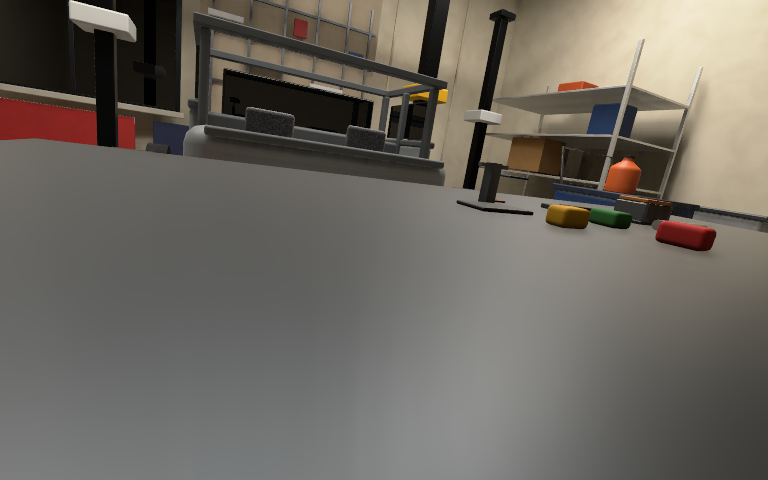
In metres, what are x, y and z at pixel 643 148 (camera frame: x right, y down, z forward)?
(3.110, -1.097, 4.370)

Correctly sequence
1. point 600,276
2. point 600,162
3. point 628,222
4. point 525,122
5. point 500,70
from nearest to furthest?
1. point 600,276
2. point 628,222
3. point 600,162
4. point 525,122
5. point 500,70

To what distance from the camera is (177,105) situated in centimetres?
476.2

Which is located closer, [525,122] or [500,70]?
[525,122]

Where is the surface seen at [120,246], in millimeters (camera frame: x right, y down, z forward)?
(-140, 3, 194)

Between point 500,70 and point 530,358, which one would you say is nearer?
point 530,358

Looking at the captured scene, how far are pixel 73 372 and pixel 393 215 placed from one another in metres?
0.35

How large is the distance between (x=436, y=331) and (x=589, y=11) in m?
7.11

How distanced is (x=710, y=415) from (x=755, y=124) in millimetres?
5434

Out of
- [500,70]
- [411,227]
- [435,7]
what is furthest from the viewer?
[500,70]

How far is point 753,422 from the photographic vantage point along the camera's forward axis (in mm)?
120

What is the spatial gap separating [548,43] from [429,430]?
748.0cm

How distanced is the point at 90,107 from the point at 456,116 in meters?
5.58

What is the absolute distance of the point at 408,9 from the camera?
594.4 centimetres

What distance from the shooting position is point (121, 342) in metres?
0.11

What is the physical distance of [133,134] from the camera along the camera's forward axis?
4662 mm

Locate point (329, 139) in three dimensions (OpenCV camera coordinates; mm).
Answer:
(-488, -900, 3265)

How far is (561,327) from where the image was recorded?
17.5cm

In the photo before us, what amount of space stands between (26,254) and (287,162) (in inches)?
91.77

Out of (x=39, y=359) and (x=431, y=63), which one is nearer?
(x=39, y=359)

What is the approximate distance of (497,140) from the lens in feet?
23.53

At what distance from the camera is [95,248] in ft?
0.61

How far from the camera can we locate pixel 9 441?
7.4 cm
